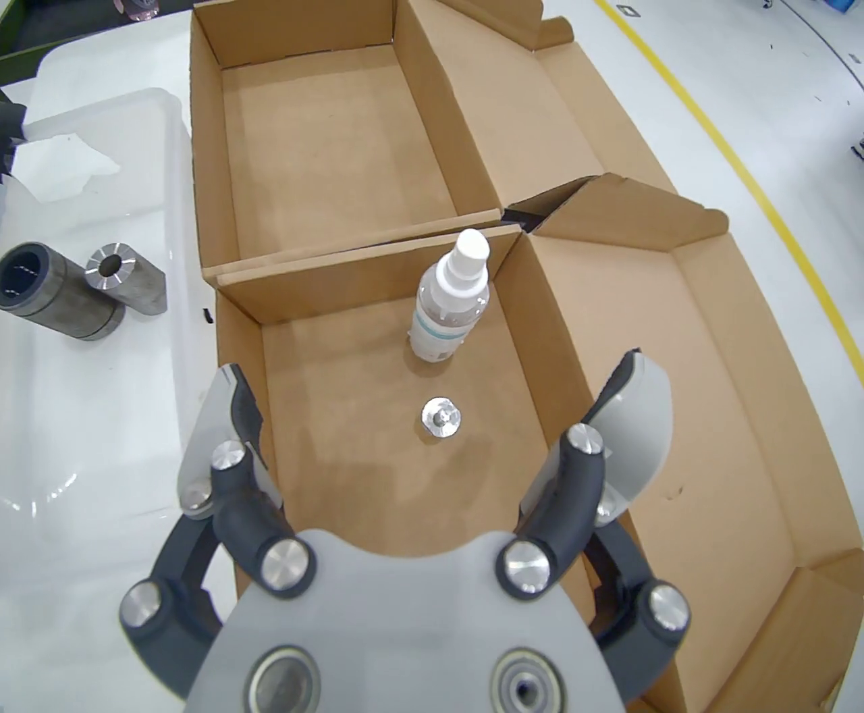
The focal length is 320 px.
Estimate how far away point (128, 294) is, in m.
0.231
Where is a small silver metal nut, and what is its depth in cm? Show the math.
Location: (439, 415)
Edges: (426, 403), (455, 432)
Apparent size = √((455 - 426)² + (432 - 403)²) = 41 px
Real size ≈ 3.1 cm
Depth = focal length × real size / apparent size = 320 × 3.1 / 41 = 24.2 cm
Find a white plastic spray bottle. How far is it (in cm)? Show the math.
Location: (450, 304)
Edges: (422, 276), (480, 316)
Apparent size = √((480 - 422)² + (316 - 276)²) = 70 px
Real size ≈ 3.9 cm
Depth = focal length × real size / apparent size = 320 × 3.9 / 70 = 17.8 cm
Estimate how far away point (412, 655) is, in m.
0.046
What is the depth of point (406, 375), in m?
0.260
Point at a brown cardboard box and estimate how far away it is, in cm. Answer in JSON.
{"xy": [336, 438], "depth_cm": 24.3}
